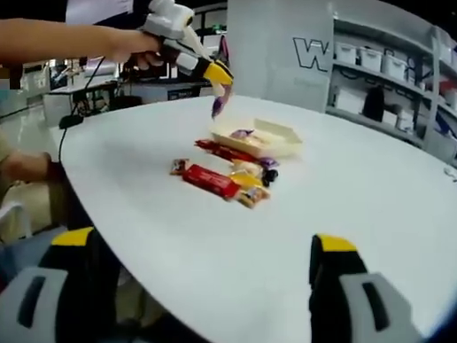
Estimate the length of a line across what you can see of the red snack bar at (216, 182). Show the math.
Physical span ≈ 7.9 cm
Opposite edges: (186, 170), (237, 192)
Apparent span = √((237 - 186)² + (192 - 170)²) = 56 px
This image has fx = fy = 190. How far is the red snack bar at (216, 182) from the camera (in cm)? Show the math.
Distance = focal length × physical span / apparent span = 190 × 7.9 / 56 = 26.8 cm
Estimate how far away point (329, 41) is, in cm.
178.3
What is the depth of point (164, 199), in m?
0.229
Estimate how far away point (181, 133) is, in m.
0.470
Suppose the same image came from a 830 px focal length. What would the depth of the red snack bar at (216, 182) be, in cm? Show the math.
Distance = focal length × physical span / apparent span = 830 × 7.9 / 56 = 117.1 cm
